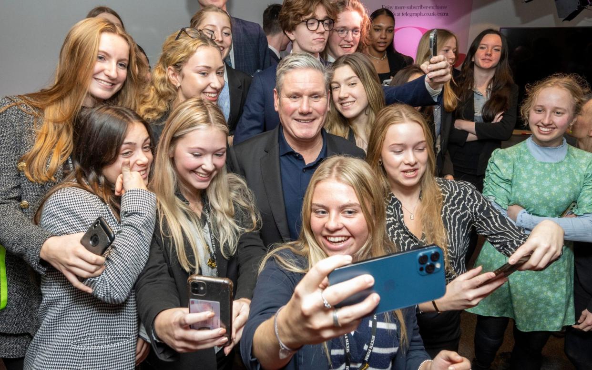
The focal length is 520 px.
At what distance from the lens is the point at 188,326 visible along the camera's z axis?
4.40ft

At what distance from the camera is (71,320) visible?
1622 mm

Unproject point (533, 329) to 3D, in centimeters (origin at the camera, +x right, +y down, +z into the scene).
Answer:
(120, 73, 259)

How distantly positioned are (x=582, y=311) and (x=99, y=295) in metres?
2.35

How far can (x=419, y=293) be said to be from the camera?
1.12 meters

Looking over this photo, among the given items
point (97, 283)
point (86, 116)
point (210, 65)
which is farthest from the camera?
point (210, 65)

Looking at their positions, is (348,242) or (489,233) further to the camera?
(489,233)

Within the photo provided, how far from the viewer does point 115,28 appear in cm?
217

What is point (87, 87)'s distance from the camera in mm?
2059

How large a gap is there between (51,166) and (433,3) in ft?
18.3

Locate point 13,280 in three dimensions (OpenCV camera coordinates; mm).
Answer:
(-1047, 354, 1911)

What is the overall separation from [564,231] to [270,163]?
144 cm

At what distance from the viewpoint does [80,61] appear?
205 centimetres

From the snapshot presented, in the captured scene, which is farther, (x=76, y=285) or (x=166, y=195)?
(x=166, y=195)

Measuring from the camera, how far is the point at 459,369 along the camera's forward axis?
1497 millimetres

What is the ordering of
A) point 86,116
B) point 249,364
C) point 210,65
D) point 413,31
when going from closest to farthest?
point 249,364
point 86,116
point 210,65
point 413,31

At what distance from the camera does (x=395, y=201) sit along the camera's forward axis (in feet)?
7.21

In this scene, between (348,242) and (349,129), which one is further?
(349,129)

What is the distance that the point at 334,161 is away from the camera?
1791mm

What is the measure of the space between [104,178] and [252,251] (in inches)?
23.9

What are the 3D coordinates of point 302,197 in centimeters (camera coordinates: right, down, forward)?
(3, 6, 239)

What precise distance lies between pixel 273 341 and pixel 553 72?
5961 millimetres

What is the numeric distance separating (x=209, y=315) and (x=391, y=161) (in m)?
1.19
